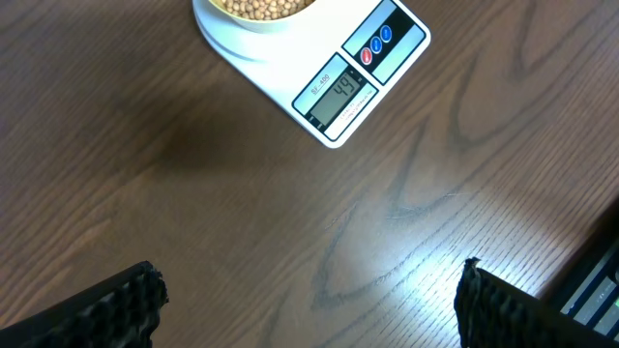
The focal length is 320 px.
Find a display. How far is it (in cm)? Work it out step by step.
Pixel: (344, 87)
Endpoints: (318, 119), (352, 79)
Size in the image = sqrt((352 - 318)**2 + (119 - 79)**2) = 52 px
Actual size ~ 5.0 cm
Distance = focal length * actual size / size in the image = 320 * 5.0 / 52 = 30.8 cm
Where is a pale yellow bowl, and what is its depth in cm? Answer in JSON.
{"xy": [256, 25], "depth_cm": 24.7}
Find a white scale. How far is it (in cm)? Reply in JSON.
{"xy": [327, 66], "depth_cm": 29.7}
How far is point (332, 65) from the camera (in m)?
0.297
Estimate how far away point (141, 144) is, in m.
0.315
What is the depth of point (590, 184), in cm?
31.2
